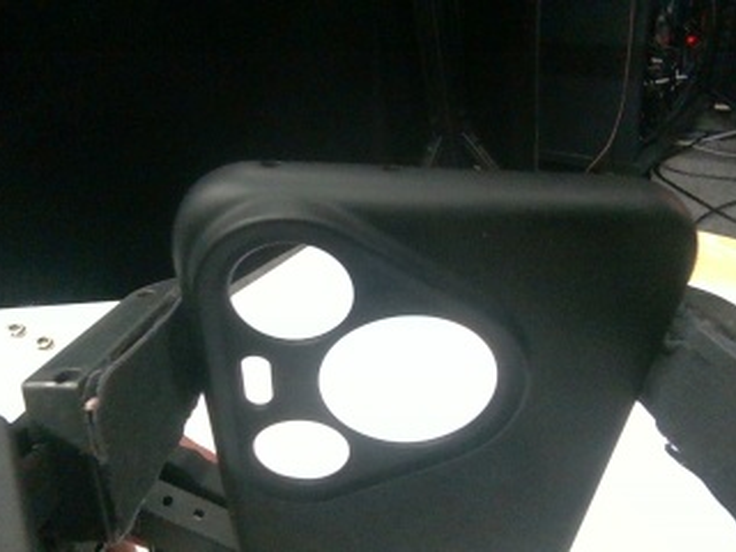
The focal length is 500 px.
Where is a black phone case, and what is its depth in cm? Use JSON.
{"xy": [541, 258], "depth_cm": 7.4}
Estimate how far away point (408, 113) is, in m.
1.465
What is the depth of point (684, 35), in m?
1.619
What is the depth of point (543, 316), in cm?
7.8
